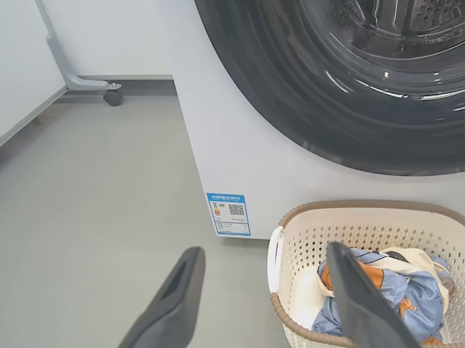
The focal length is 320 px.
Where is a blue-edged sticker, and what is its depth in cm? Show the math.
Position in the image: (228, 214)
Edge pixels: (211, 217), (246, 211)
Apparent span = √((246 - 211)² + (217 - 211)²) = 36 px
Real span ≈ 6.6 cm
Depth = focal length × real span / apparent span = 320 × 6.6 / 36 = 58.7 cm
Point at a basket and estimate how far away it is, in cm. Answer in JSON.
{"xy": [394, 235], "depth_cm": 51.1}
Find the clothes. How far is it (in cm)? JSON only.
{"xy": [414, 297], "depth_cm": 42.4}
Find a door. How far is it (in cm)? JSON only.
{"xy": [362, 118], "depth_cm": 37.1}
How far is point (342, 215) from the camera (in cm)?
49.9
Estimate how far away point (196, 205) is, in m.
0.72
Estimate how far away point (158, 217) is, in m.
0.70
